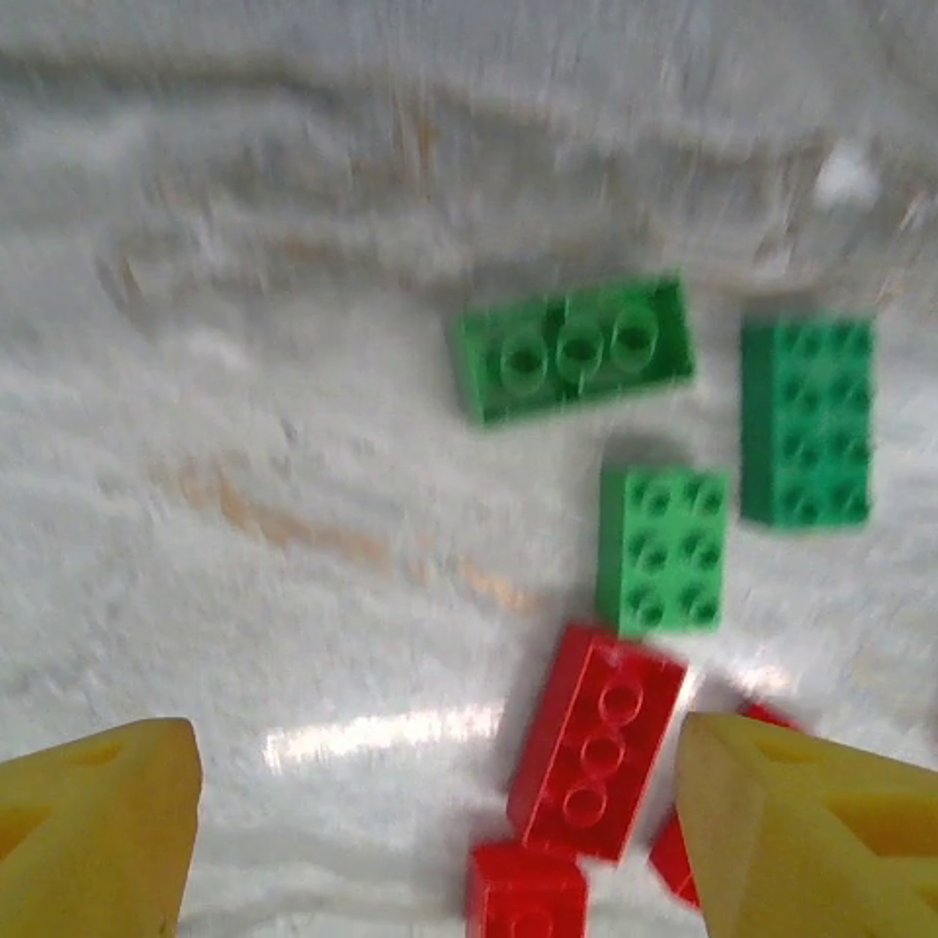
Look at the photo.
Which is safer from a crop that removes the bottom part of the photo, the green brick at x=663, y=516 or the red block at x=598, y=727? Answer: the green brick
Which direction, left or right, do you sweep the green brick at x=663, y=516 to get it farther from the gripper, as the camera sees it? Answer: right
